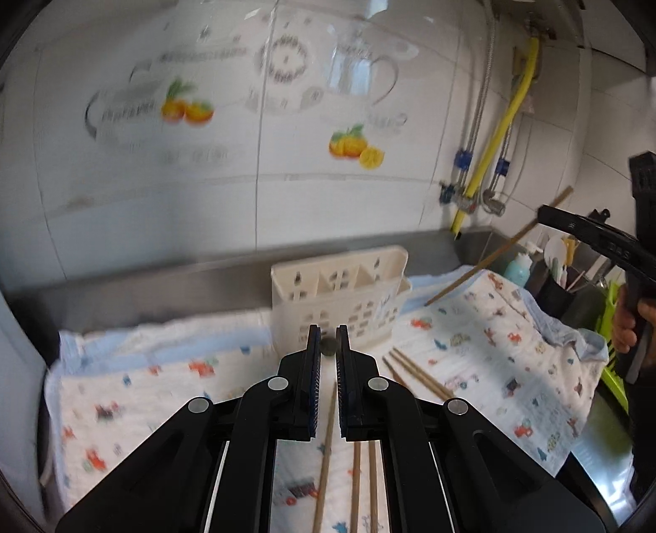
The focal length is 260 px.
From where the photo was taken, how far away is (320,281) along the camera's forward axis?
0.341 meters

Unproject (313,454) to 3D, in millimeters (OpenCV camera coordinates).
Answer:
(-17, 219, 244)

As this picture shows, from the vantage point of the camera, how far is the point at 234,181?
31.0cm

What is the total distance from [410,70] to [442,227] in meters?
0.361

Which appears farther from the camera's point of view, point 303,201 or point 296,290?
point 303,201

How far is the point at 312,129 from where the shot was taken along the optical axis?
315mm

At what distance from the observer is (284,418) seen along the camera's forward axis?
0.064 metres

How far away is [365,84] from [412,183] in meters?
0.205

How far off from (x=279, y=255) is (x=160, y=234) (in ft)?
0.591

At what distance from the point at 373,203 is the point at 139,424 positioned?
1.624 ft

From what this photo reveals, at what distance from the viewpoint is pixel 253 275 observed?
1.219 ft

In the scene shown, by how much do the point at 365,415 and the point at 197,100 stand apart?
331mm

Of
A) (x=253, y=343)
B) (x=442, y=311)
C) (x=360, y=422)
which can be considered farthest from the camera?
(x=442, y=311)

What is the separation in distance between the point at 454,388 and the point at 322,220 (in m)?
0.341

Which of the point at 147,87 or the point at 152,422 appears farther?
the point at 152,422

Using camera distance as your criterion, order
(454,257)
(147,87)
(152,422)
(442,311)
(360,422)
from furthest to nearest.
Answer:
(454,257)
(442,311)
(152,422)
(147,87)
(360,422)

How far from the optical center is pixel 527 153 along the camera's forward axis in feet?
1.602

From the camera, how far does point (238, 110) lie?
25.9 centimetres

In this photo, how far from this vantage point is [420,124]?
377 millimetres

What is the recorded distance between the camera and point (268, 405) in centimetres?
6.5

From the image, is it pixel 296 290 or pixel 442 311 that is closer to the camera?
pixel 296 290

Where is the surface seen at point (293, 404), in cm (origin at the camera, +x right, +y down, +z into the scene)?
(-1.1, 4.2, 7.1)

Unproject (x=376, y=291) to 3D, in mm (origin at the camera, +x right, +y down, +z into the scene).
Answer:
(58, 30, 305)
